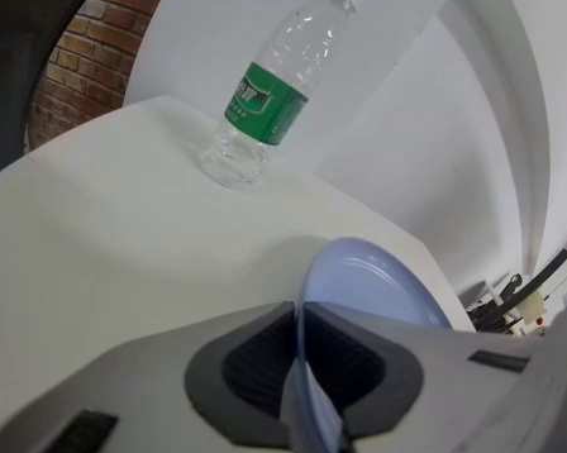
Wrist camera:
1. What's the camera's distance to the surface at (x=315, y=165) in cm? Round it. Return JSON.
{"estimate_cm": 37}
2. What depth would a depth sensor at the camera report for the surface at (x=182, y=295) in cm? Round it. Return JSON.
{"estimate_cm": 11}
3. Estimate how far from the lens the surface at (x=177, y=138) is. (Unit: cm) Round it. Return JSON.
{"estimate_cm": 21}
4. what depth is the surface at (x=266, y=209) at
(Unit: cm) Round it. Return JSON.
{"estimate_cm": 22}
